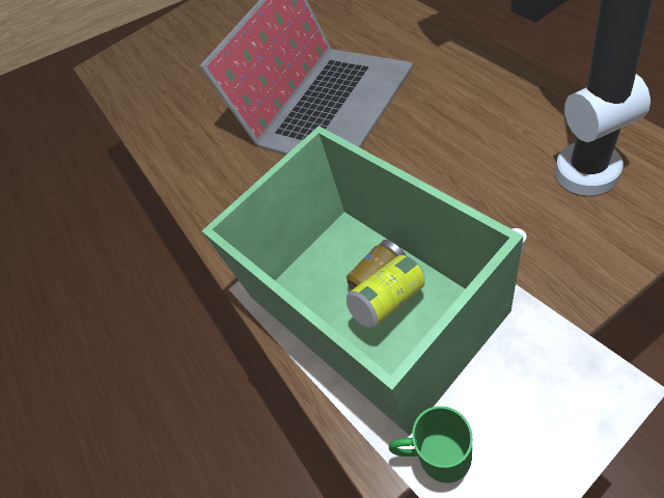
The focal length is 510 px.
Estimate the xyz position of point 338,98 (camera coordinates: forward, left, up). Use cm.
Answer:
(118.6, -1.6, 35.3)

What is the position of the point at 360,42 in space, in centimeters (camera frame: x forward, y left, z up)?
(130.5, -7.3, 53.2)

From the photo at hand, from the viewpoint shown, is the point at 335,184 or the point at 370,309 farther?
the point at 335,184

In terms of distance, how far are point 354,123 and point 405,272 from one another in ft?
1.52

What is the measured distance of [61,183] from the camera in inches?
89.52

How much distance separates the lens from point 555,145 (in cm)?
99.1

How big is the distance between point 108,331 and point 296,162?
1264 mm

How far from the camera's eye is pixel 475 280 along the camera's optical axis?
2.064 ft

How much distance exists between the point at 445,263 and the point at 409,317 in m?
0.11

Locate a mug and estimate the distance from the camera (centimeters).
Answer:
(439, 444), 73.8 centimeters

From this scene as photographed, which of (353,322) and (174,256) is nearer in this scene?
(353,322)

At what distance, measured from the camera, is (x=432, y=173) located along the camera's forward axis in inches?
40.14

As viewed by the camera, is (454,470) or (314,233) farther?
(314,233)

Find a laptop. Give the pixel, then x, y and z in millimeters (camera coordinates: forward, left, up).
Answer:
[298, 78], at (1226, 81, 412)

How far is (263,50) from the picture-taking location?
1130 mm

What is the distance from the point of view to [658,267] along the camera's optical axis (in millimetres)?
815

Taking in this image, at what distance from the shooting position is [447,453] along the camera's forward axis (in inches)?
28.69

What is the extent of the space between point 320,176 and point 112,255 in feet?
4.47

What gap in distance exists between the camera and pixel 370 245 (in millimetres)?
954

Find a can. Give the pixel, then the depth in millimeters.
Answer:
(385, 291), 769 millimeters
